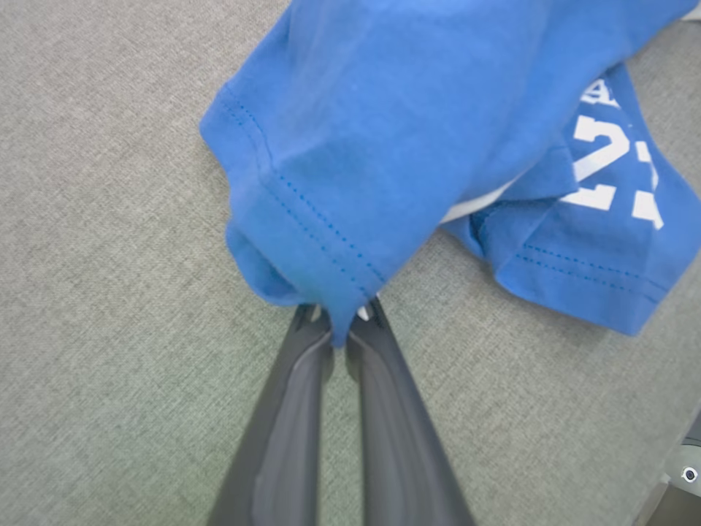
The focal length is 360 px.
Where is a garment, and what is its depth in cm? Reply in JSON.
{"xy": [591, 250], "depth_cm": 11.2}
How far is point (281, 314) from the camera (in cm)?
12.6
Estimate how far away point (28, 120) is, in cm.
15.0
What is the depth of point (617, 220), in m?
0.108
